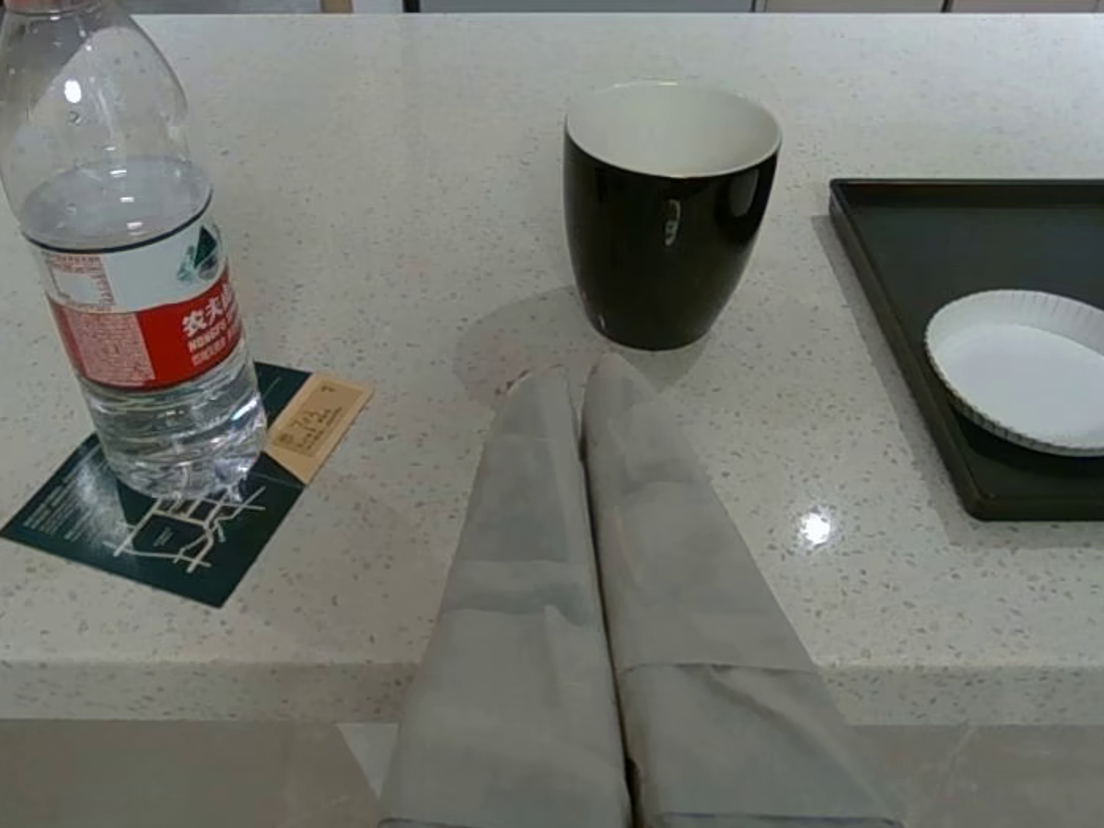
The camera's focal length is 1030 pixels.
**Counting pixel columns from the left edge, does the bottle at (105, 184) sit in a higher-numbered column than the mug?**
no

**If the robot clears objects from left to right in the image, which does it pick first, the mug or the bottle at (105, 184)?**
the bottle

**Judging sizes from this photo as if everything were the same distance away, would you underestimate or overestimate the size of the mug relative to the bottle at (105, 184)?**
underestimate

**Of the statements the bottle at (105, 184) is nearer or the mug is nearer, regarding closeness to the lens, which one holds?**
the bottle is nearer

